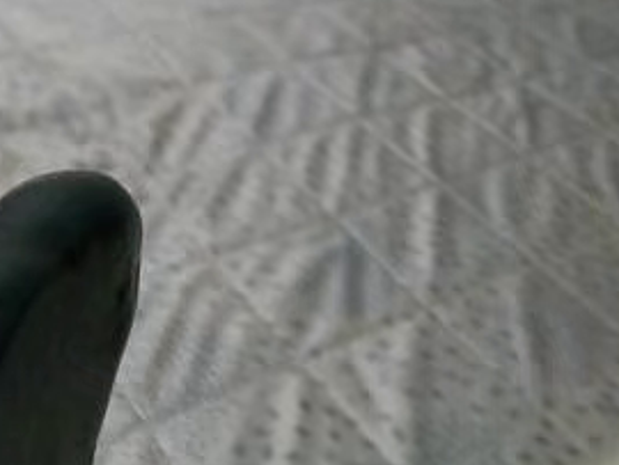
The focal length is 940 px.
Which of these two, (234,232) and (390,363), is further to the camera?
(234,232)

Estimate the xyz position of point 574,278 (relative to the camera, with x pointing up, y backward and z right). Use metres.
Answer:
(-0.032, -0.635, 0.184)

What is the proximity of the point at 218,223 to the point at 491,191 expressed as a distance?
0.212 meters

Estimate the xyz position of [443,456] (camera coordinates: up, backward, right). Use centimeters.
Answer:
(-12.1, -50.7, 7.4)

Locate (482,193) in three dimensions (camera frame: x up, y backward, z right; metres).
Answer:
(0.030, -0.697, 0.133)

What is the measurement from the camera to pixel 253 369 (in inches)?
21.24

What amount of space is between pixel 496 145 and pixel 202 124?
23.6 cm

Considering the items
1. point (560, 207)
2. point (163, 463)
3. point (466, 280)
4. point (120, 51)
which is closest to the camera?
point (163, 463)

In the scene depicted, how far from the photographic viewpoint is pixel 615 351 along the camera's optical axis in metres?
0.587

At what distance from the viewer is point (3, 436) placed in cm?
7.1

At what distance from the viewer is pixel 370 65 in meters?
0.827

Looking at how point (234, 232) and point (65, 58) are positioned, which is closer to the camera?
point (234, 232)

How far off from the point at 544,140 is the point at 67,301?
723 millimetres

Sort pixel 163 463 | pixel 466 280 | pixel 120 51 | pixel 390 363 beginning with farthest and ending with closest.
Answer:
1. pixel 120 51
2. pixel 466 280
3. pixel 390 363
4. pixel 163 463

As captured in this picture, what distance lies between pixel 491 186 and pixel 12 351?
657 mm

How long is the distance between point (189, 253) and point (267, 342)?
0.295 ft

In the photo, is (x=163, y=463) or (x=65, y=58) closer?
(x=163, y=463)

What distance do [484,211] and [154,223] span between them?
0.779 ft

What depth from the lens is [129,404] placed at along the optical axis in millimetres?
511

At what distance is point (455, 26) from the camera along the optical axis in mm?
907

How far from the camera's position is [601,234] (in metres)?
0.679

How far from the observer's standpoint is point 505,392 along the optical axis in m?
0.547

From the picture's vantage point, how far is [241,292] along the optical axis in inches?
23.07
